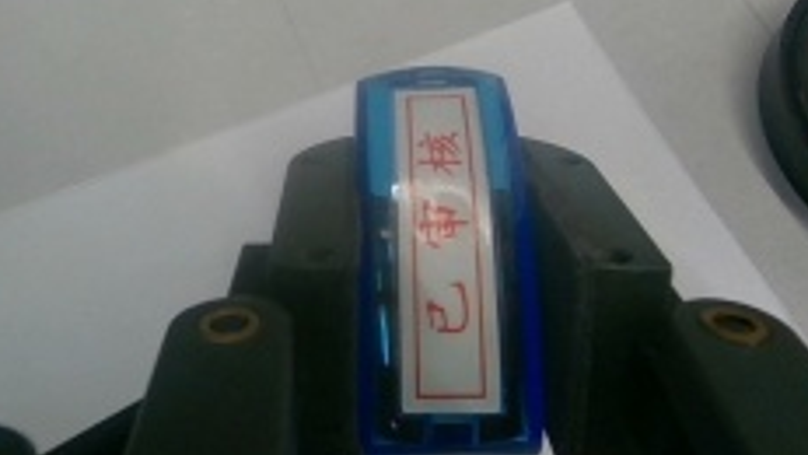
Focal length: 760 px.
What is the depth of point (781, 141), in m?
0.142
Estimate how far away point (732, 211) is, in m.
0.141
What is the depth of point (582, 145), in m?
0.148
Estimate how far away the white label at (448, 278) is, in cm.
9.1
